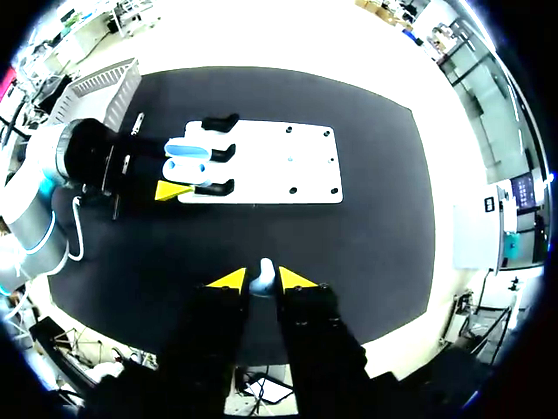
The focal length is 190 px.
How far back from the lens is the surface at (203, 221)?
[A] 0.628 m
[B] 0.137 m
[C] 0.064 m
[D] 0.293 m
D
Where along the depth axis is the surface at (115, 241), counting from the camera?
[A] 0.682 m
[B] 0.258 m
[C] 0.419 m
B
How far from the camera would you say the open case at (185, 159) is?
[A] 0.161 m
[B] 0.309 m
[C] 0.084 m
A
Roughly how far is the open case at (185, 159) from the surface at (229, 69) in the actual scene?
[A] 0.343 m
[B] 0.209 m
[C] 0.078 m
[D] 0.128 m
A
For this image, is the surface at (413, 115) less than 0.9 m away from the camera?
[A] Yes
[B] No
A
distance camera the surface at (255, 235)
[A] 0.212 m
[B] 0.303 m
B
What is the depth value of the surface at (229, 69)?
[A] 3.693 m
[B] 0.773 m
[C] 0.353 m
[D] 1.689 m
C
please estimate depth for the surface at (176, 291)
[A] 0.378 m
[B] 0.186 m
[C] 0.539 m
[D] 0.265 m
D
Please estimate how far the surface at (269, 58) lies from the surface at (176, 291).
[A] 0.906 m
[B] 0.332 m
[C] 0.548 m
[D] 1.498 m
C
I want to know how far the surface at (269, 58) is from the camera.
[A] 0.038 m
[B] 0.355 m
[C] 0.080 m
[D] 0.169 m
B
